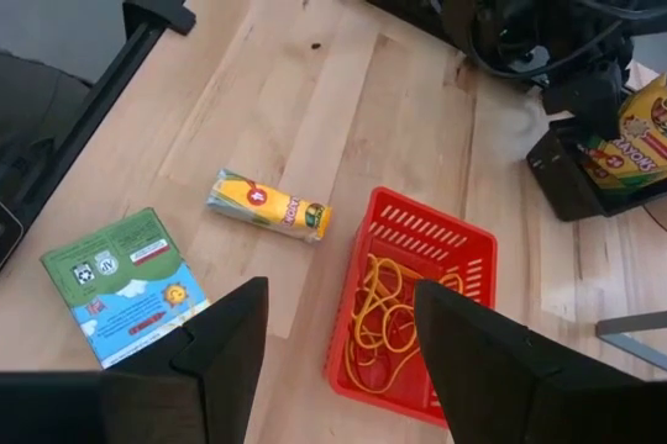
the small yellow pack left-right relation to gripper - left
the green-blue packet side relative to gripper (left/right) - left
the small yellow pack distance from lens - 30.7 cm
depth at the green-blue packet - 25.2 cm
